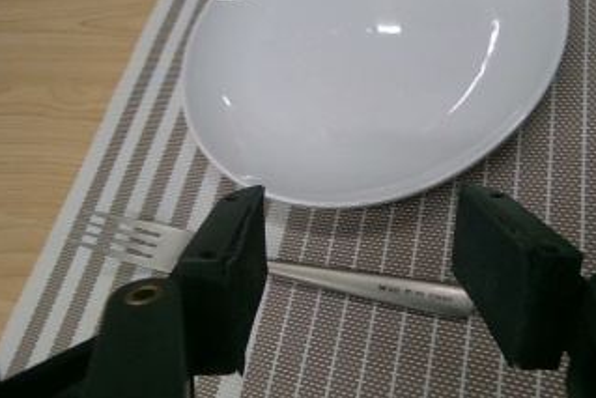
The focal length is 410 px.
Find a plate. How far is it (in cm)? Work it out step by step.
Location: (372, 75)
Endpoints: (184, 85), (548, 85)
Span in the image = 548 − 184 = 364 px
True span ≈ 18.5 cm
Distance = focal length × true span / span in the image = 410 × 18.5 / 364 = 20.8 cm
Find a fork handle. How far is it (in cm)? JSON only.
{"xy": [372, 288], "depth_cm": 17.4}
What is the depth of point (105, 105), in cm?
27.2
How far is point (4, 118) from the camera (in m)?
0.30
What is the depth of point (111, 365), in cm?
5.3
